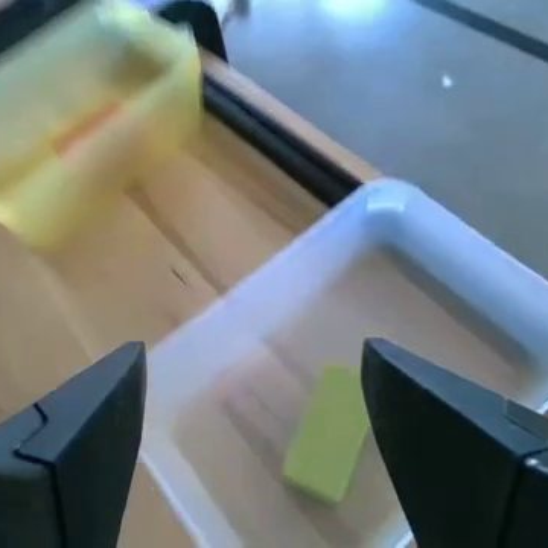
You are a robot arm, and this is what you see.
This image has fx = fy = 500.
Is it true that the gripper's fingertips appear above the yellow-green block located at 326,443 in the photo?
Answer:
yes
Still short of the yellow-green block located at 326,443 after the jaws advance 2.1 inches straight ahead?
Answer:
yes
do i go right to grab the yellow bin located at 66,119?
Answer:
no
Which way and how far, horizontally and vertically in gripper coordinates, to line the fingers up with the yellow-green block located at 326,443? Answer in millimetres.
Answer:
46 millimetres to the right, 104 millimetres down
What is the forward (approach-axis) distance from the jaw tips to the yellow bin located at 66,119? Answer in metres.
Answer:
0.359 metres
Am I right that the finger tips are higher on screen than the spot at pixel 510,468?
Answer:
yes
